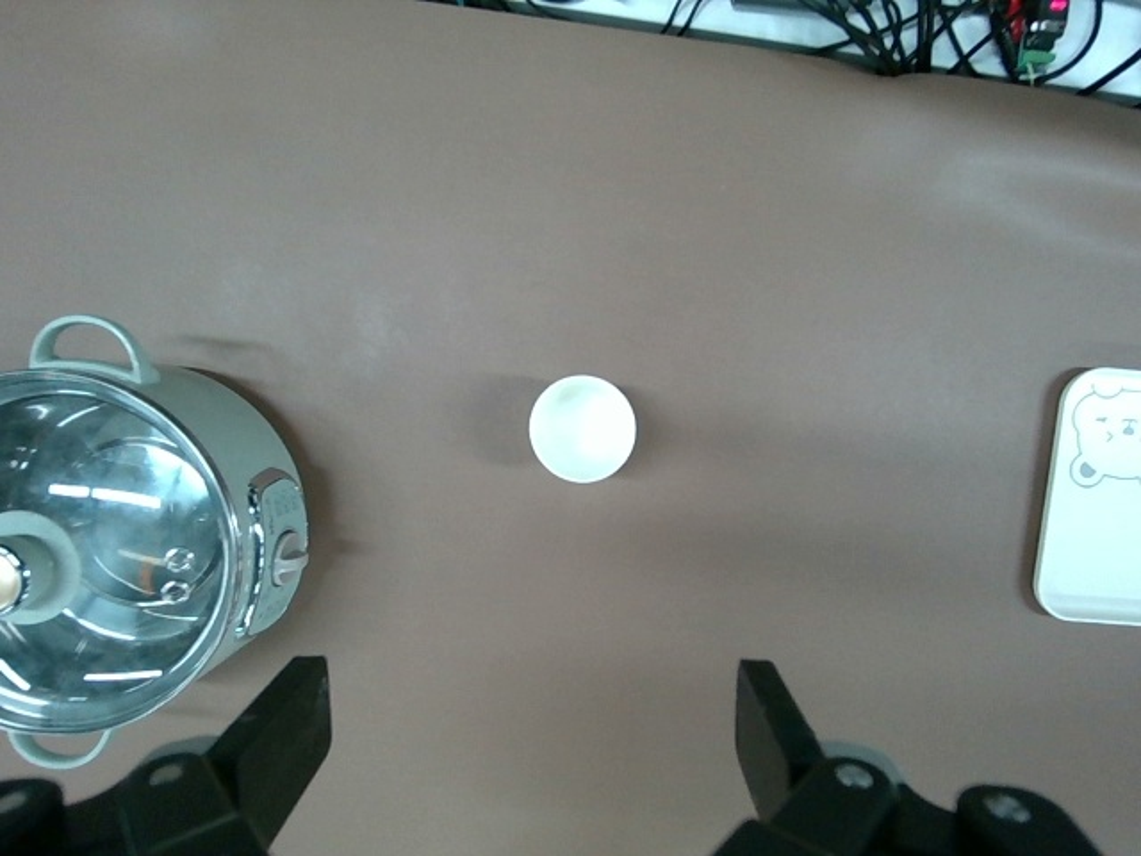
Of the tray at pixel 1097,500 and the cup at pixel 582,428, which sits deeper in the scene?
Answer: The tray
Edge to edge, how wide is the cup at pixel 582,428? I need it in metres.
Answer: 0.080 metres
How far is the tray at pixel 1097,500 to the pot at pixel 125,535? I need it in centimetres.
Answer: 80.2 centimetres
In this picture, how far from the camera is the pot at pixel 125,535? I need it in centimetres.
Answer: 52.4 centimetres
